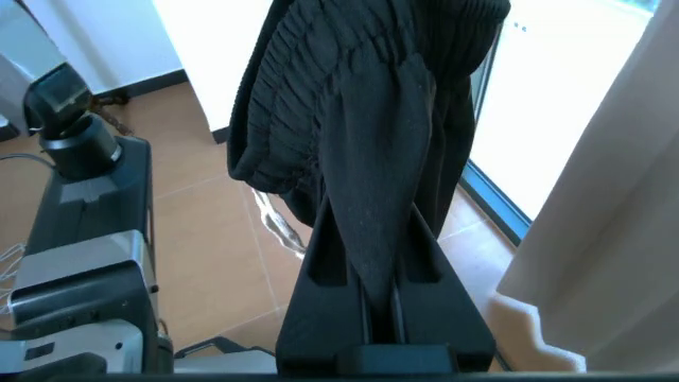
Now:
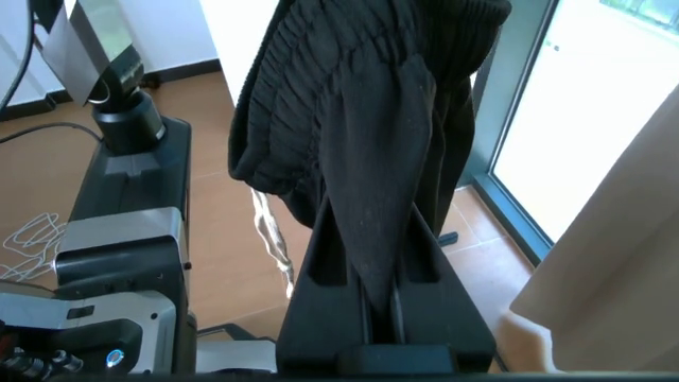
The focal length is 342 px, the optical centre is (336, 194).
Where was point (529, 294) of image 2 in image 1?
[514, 274]
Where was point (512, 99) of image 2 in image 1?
[480, 84]
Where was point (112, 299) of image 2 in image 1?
[74, 333]
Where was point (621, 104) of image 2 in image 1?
[581, 80]
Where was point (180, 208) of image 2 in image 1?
[142, 230]
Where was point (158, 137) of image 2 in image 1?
[114, 159]
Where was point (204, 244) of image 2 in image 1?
[187, 259]
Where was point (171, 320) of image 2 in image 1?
[138, 349]
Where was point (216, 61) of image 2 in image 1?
[182, 71]
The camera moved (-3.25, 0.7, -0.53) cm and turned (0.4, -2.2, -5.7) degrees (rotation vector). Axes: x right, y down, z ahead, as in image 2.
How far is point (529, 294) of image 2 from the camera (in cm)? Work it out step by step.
Same point in image 1: (514, 274)
Lens distortion: small
With the camera's turn undone = (514, 274) rotated by (-0.4, 2.2, 5.7) degrees = (522, 297)
Disparity in x = 522 - 529 = -7 px, too small to triangulate
Estimated depth ≈ 113.4 cm
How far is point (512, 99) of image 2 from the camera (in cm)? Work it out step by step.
Same point in image 1: (480, 84)
Lens distortion: small
With the camera's turn undone = (480, 84) rotated by (-0.4, 2.2, 5.7) degrees = (506, 100)
Disparity in x = 506 - 512 = -6 px, too small to triangulate
Estimated depth ≈ 131.8 cm
